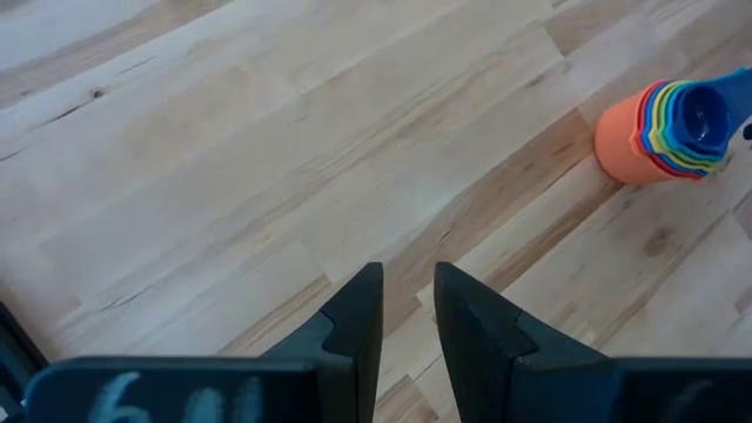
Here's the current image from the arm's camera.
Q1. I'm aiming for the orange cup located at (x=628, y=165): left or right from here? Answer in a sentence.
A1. Relative to the gripper, the orange cup located at (x=628, y=165) is on the right.

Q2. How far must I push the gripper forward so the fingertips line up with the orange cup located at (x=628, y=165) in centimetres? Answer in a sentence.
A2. Measured along the approach axis, the fingertips are short of the orange cup located at (x=628, y=165) by 22.0 cm.

